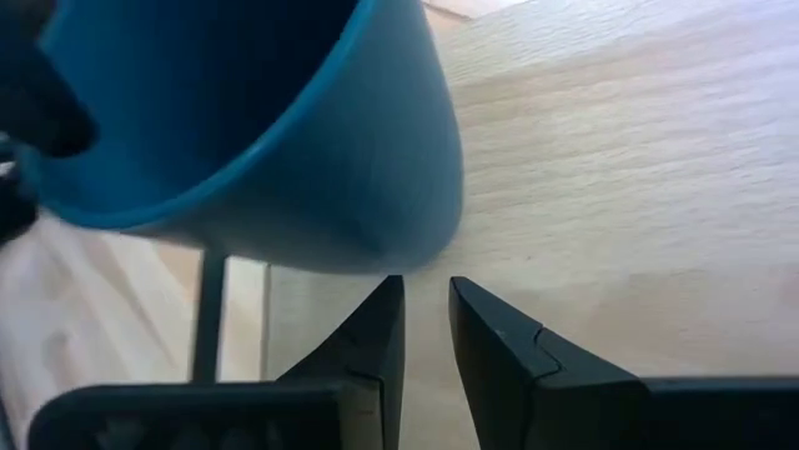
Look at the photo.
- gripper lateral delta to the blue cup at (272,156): 3 cm left.
